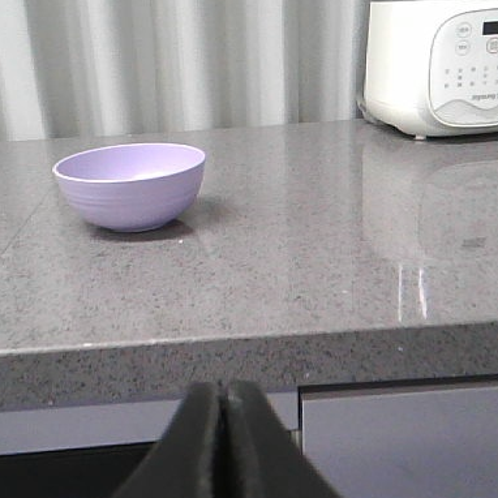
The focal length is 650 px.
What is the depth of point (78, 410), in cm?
40.8
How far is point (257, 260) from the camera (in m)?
0.492
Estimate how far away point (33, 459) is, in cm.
43.1
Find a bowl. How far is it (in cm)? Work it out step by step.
Pixel: (134, 187)
Edges: (60, 187), (200, 187)
Size in the image = 200 − 60 = 140 px
True size ≈ 11.6 cm
Distance = focal length × true size ÷ size in the image = 650 × 11.6 ÷ 140 = 53.9 cm
